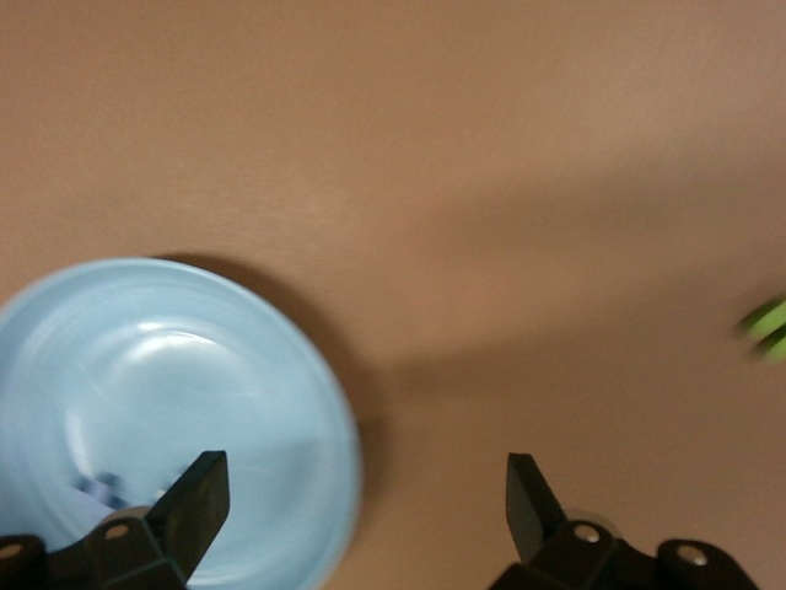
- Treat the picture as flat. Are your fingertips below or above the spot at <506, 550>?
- above
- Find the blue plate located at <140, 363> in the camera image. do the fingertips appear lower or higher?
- lower
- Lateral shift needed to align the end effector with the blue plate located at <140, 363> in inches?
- 4.8in left
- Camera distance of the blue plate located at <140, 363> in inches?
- 9.6in
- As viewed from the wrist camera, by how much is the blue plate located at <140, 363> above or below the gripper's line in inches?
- 0.9in up
